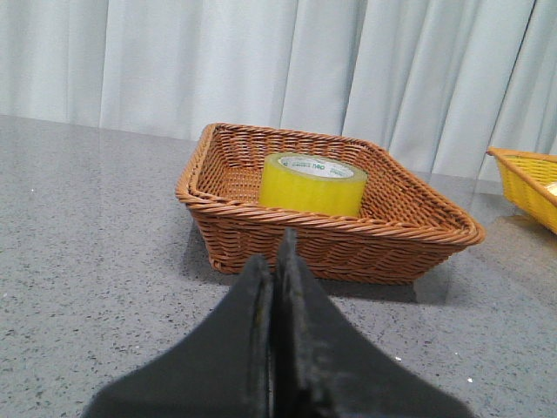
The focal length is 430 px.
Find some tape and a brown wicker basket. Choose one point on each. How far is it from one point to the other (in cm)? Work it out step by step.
Tape: pixel (298, 182), depth ≈ 40.9 cm
Brown wicker basket: pixel (409, 228), depth ≈ 30.7 cm
Difference across the image ≈ 8.2 cm
Depth difference = 40.9 - 30.7 = 10.2 cm
Distance = sqrt(difference across the image^2 + depth difference^2) = sqrt(8.2^2 + 10.2^2) = 13.1 cm
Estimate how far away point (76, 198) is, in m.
0.44
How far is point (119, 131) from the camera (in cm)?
76.8
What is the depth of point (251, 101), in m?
0.76
